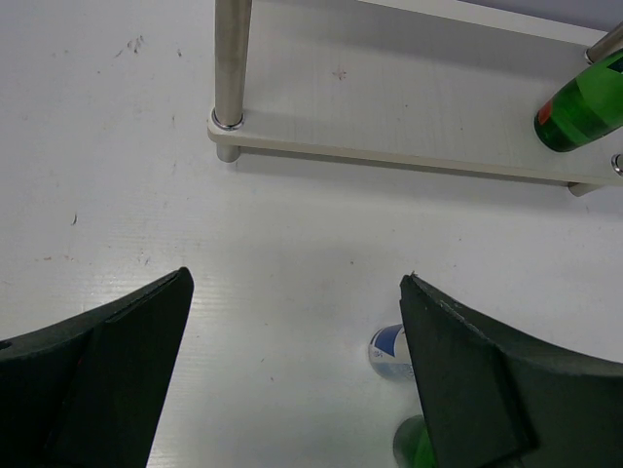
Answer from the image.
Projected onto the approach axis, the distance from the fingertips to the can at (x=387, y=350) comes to fifty-five millimetres.
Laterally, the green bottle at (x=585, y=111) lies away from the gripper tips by two hundred seventy-nine millimetres to the right.
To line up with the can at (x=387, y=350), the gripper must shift right.
